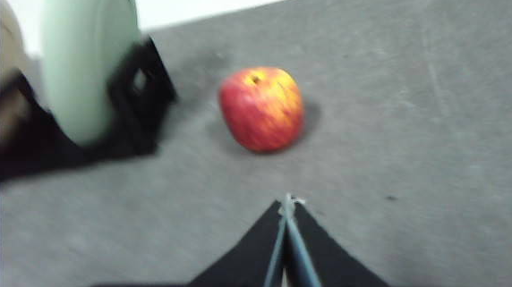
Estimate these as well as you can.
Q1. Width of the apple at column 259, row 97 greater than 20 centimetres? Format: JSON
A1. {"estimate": false}

